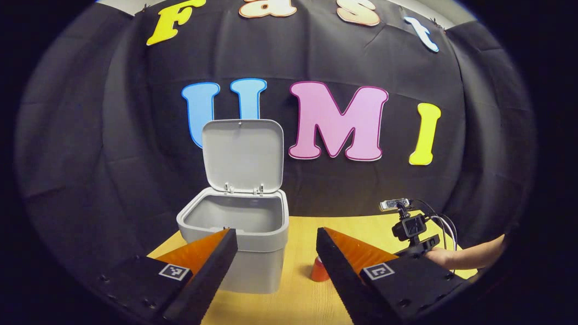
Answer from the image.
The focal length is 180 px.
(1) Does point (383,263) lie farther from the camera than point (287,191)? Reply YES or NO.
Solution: NO
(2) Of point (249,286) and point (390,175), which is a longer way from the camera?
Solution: point (390,175)
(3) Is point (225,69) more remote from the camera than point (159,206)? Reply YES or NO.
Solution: NO
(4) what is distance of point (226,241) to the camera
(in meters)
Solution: 0.117 metres
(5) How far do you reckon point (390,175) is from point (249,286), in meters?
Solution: 0.681 metres
